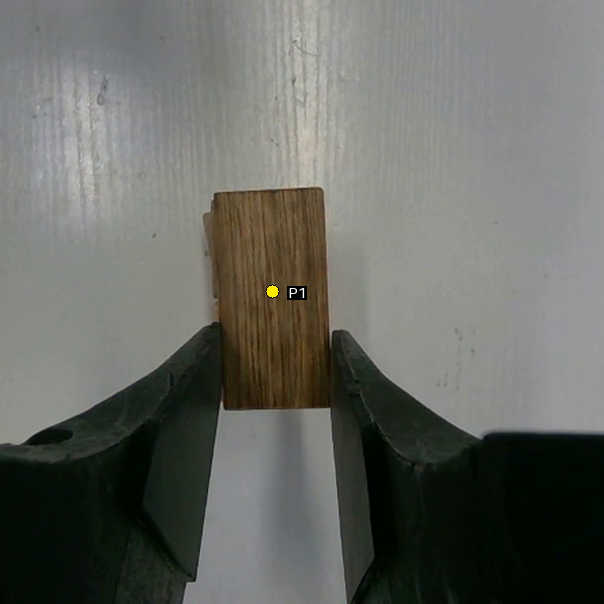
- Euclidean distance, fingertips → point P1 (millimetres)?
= 15
